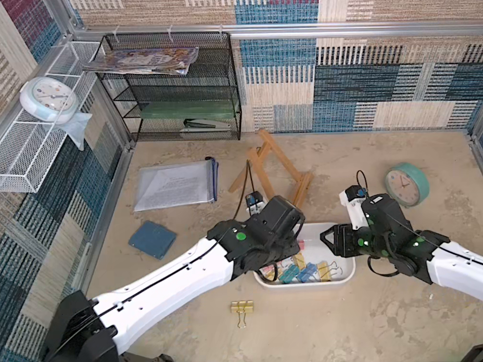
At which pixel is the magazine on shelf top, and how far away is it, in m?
(137, 60), 0.891 m
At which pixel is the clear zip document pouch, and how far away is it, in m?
(195, 182), 1.089 m
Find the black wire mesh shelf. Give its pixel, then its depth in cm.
(194, 105), 115.1 cm
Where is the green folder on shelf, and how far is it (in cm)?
(207, 110), 98.5 cm
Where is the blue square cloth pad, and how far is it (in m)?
(155, 240), 0.980 m
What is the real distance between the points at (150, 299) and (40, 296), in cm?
55.3
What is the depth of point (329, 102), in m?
1.172
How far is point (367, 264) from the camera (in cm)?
74.8
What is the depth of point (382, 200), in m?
0.677
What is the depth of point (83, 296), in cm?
44.0
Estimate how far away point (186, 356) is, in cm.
81.0
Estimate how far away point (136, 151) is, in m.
1.206
